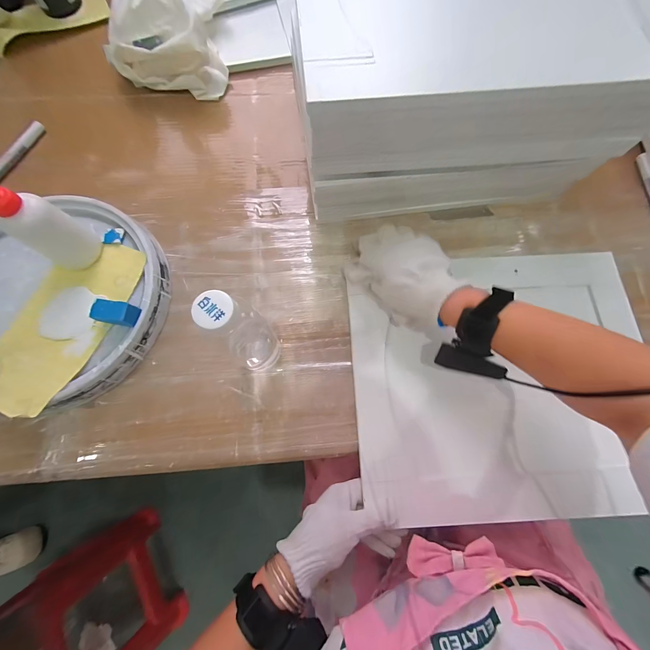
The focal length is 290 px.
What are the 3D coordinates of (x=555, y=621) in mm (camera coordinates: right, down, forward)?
(156, 200, 193)

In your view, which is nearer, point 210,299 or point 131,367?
point 210,299

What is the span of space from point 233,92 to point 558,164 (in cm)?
53.4

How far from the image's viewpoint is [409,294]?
1.074ft

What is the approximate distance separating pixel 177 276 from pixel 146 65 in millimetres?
380

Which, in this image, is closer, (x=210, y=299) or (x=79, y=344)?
(x=210, y=299)

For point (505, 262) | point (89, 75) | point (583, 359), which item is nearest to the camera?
point (583, 359)

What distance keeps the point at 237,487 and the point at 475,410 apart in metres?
1.006

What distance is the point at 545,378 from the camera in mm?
273

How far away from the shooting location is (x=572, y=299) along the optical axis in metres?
0.405

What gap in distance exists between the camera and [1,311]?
1.309 ft

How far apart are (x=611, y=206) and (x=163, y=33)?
77.3cm

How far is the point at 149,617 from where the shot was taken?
816 millimetres

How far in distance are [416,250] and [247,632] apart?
1.410 feet

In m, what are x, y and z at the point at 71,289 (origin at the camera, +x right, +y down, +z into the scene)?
(-0.342, -0.048, 0.386)

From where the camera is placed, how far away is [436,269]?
32.7 cm

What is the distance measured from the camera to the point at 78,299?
1.246 ft

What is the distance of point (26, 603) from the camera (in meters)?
0.638

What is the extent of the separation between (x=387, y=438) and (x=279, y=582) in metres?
0.186

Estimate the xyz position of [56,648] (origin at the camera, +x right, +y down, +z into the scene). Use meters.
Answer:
(-0.581, 0.701, 0.619)

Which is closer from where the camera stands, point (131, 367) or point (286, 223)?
point (131, 367)

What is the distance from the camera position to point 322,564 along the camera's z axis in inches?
11.56

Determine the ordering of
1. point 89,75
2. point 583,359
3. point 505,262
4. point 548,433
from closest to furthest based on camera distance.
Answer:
point 583,359 → point 548,433 → point 505,262 → point 89,75
